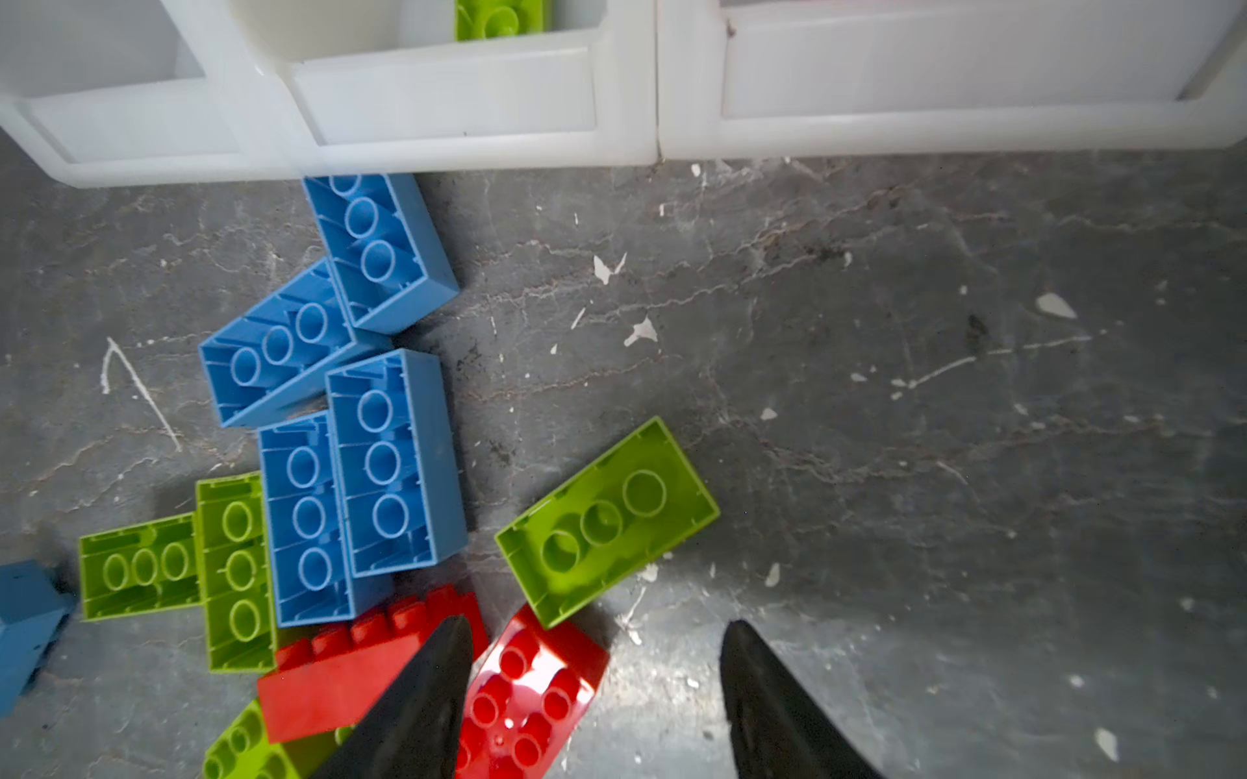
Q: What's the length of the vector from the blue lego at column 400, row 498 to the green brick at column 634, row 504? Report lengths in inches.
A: 3 in
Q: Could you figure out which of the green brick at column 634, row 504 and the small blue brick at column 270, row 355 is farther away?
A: the small blue brick
